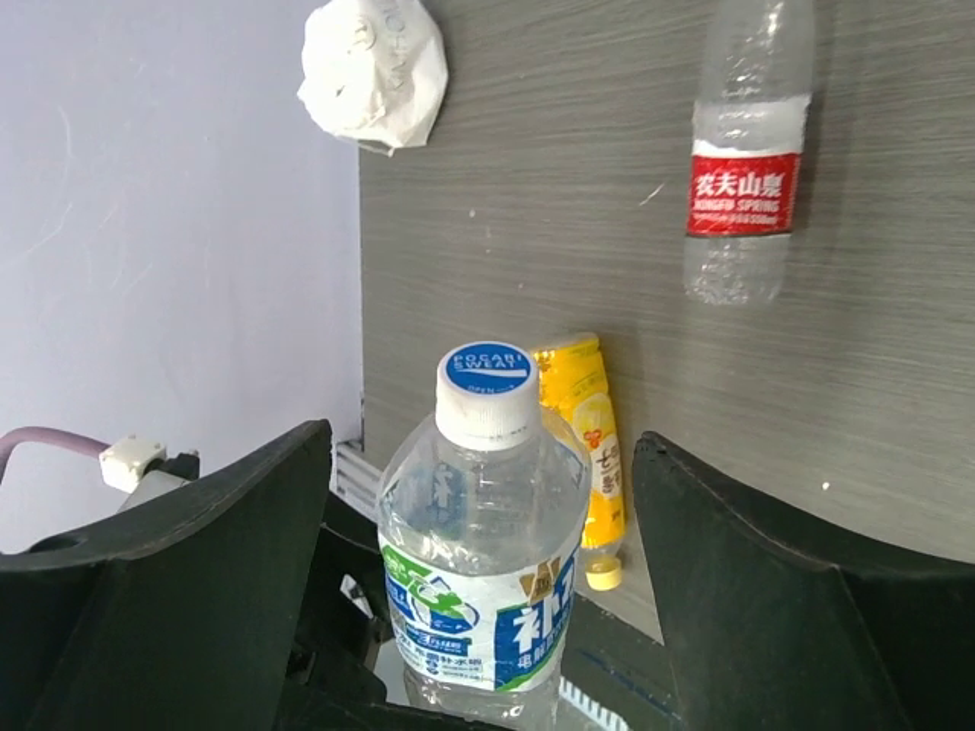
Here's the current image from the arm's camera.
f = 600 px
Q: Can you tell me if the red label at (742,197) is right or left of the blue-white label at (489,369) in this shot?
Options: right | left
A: right
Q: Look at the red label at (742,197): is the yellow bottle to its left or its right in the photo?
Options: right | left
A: left
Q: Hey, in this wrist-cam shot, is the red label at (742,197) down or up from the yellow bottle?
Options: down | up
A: up
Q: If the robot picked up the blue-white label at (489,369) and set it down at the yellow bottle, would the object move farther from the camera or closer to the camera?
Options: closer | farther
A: farther
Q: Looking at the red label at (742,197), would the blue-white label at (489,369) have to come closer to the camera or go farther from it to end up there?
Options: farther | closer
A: farther
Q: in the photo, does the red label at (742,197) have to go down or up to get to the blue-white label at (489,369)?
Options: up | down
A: down
